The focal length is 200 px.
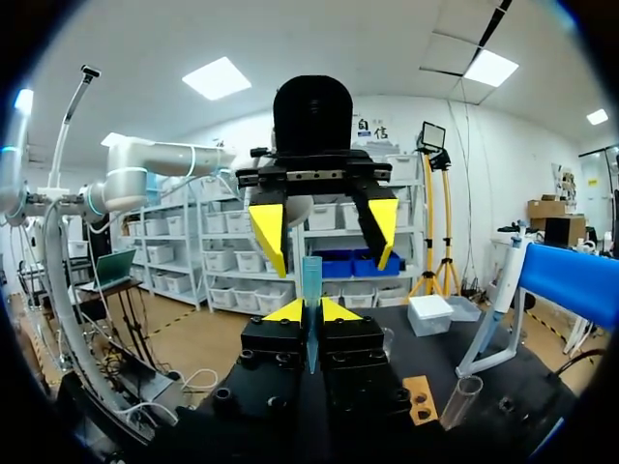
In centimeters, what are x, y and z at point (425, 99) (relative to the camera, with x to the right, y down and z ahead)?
(146.7, -167.9, 200.5)

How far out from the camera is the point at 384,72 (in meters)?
1.668

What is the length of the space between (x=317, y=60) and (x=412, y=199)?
1.734 m

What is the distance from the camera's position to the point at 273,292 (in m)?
2.083

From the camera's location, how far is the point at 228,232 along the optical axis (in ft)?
6.769

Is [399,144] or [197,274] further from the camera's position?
[197,274]

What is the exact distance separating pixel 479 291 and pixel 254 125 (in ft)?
12.171

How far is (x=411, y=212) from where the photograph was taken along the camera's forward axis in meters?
1.980

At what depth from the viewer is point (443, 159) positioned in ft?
5.180

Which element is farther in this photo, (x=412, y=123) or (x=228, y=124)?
(x=228, y=124)

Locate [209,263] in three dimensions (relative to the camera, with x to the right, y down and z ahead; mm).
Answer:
(-1177, 416, 2071)

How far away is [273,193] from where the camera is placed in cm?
13.5

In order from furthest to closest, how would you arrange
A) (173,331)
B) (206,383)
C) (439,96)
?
(439,96), (173,331), (206,383)

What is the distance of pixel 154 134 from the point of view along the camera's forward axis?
2413 mm

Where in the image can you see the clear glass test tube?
[311,279]

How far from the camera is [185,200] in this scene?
2082mm

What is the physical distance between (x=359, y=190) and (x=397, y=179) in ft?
5.767

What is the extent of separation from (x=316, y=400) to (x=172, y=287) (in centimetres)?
296.3
